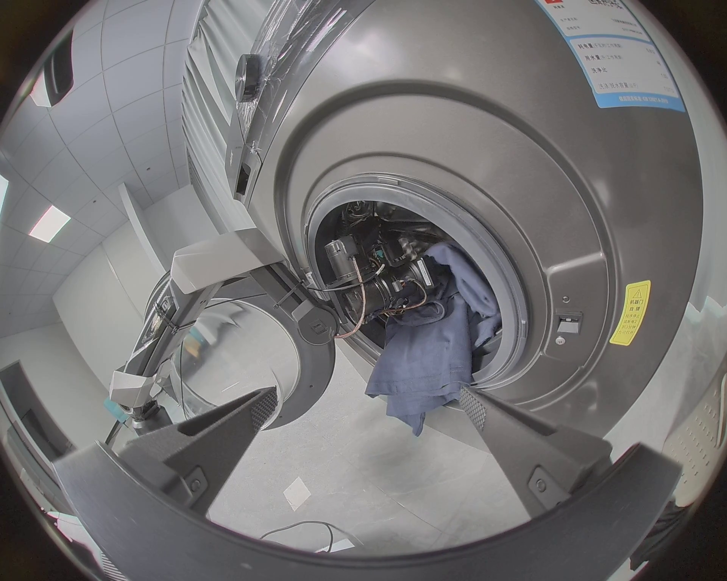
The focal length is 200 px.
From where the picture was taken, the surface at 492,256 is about 123 millimeters away.
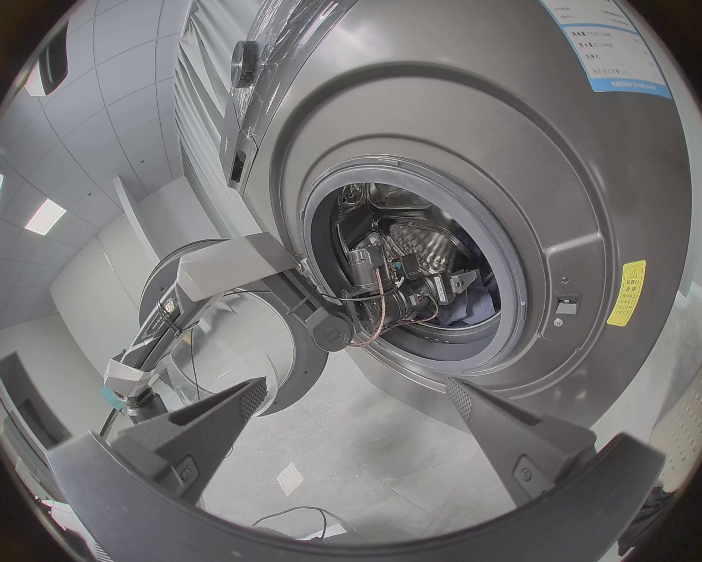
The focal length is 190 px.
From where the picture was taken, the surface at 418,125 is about 106 millimeters away.
